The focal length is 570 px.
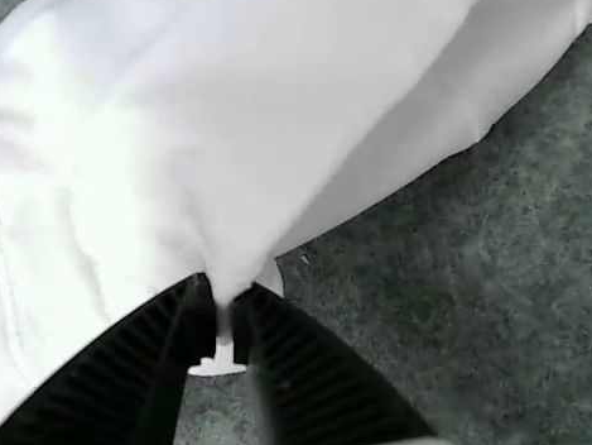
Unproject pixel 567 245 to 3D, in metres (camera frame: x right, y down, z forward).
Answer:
(0.093, 0.008, 0.209)

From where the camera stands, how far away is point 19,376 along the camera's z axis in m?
0.17

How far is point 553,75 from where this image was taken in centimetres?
19.8

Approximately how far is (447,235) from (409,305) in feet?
0.09

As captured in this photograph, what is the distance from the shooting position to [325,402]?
3.68 inches

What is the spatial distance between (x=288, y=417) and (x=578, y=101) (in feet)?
0.53

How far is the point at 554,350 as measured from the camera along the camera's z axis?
0.22 meters

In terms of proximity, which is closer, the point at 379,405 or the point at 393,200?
the point at 379,405

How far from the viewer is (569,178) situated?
205 millimetres

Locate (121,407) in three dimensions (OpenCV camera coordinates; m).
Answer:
(-0.027, 0.029, 0.089)

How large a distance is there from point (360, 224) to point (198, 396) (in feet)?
0.28

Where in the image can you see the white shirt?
(269,91)

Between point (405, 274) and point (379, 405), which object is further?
point (405, 274)

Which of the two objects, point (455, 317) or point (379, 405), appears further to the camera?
point (455, 317)

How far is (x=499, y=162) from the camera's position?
0.20m

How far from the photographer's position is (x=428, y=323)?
0.21 m

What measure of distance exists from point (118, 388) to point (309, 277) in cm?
11.6

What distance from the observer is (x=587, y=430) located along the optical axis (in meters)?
0.22
